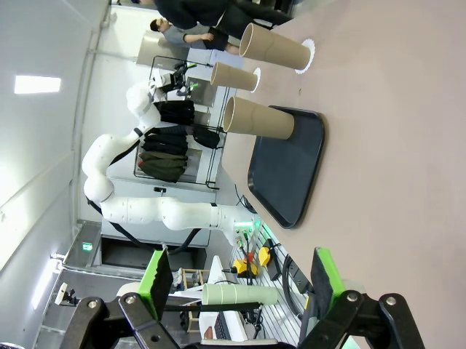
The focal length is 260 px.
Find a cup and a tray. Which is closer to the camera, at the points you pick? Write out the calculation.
Cup: pixel (246, 116), depth ≈ 56.7 cm
Tray: pixel (282, 172), depth ≈ 64.8 cm
Compare the depths: 56.7 < 64.8
Closer to the camera: cup
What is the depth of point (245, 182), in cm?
90.3
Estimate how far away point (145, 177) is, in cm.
432.6
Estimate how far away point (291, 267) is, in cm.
78.9
